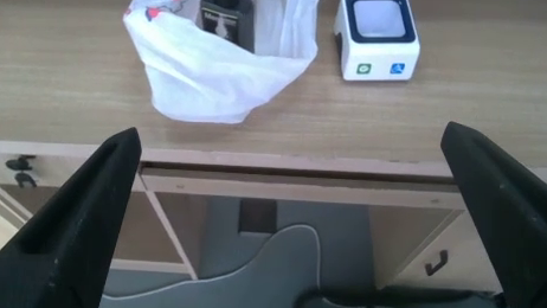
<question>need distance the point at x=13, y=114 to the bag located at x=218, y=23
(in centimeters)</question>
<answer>29.4 centimetres</answer>
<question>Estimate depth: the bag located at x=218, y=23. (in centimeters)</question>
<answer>49.7 centimetres</answer>
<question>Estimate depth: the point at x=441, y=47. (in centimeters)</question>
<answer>60.2 centimetres</answer>
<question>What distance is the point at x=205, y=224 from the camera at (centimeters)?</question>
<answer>116.5 centimetres</answer>
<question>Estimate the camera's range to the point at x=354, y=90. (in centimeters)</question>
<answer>54.7 centimetres</answer>
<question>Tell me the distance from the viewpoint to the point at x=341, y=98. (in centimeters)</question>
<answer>53.7 centimetres</answer>
